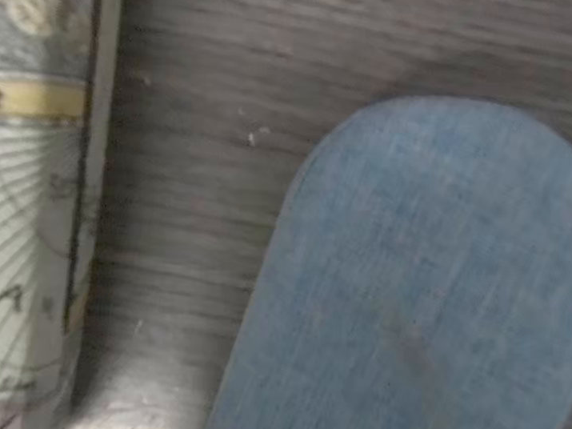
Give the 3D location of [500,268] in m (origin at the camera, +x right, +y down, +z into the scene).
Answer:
(0.034, 0.008, 0.082)

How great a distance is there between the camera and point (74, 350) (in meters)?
0.11

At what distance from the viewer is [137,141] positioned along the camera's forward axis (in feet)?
0.39

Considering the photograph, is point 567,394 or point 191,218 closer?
point 567,394

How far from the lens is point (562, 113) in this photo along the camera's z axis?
11.1 cm

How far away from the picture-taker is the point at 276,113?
116 millimetres

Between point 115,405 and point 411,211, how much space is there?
0.276 feet

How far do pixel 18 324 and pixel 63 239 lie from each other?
1.5 cm

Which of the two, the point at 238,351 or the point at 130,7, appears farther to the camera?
the point at 130,7

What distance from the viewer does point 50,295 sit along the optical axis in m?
0.10

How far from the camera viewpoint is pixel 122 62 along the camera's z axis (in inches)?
4.64

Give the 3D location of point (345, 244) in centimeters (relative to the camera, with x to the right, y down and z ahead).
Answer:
(1.0, 0.5, 8.6)

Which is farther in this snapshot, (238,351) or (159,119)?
(159,119)

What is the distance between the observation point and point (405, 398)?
0.08m

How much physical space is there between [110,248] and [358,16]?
6.9 centimetres

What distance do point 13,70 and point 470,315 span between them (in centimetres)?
7.6

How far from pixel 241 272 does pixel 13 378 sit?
0.157 ft

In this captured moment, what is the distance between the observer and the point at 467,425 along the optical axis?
0.08m

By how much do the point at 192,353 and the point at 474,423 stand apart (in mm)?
65

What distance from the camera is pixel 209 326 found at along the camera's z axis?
121 millimetres

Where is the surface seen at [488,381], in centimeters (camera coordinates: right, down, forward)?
(3.3, 2.5, 8.3)
